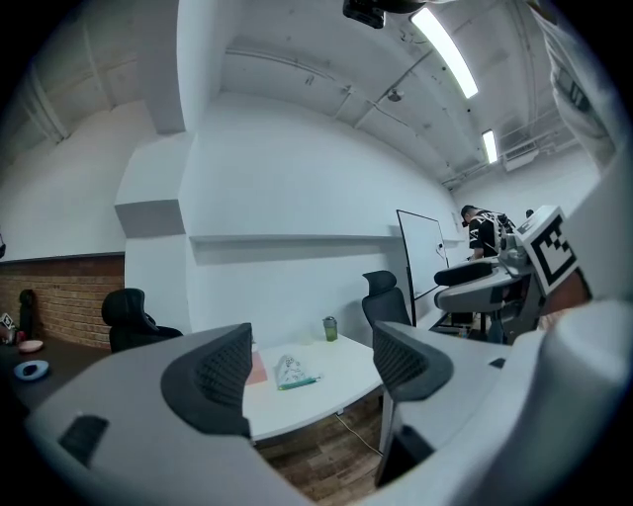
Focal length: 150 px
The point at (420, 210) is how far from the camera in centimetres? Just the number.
193.9
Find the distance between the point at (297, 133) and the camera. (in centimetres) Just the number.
115.4
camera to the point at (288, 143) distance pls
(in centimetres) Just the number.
108.7
